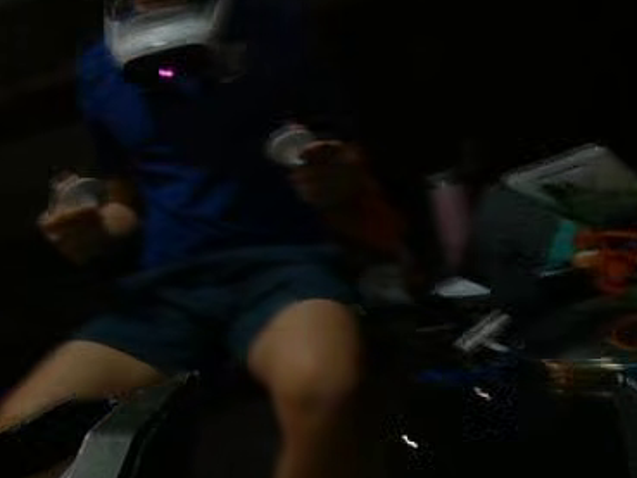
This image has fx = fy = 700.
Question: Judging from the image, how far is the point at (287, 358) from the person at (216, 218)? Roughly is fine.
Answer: 34 cm

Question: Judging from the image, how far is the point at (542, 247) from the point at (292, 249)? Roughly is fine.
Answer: 38 cm

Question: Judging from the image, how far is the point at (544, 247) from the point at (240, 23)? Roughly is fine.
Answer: 57 cm

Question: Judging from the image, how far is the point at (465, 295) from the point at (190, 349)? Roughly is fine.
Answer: 42 cm

